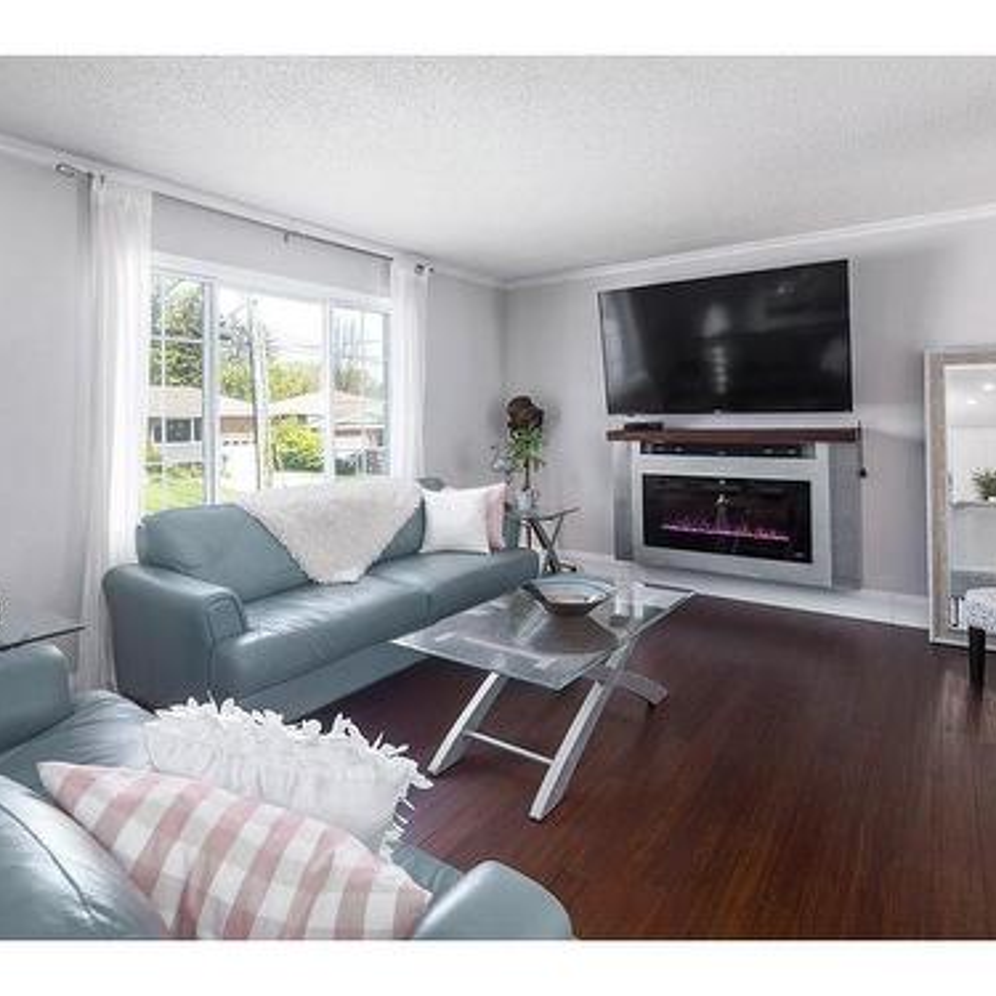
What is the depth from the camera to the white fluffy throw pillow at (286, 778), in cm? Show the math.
Opposite edges: (155, 713), (409, 807)
Real span parallel to the image plane ≈ 37.2 cm
Apparent span = √((409 - 155)² + (807 - 713)²) = 271 px
Focal length ≈ 670 px
Distance = focal length · real span / apparent span = 670 · 37.2 / 271 = 92.0 cm
